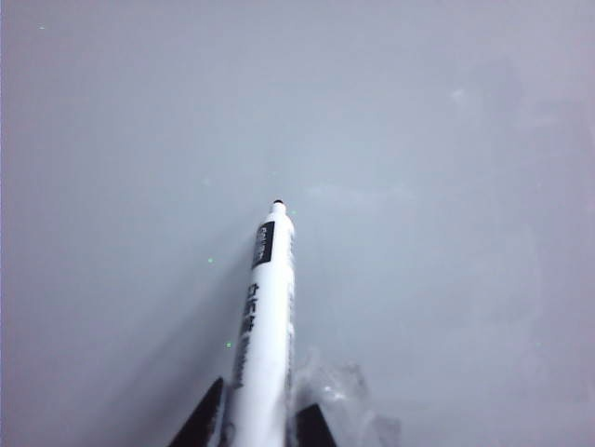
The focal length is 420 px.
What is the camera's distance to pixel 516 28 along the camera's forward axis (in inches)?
7.96

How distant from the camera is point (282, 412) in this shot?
83 mm
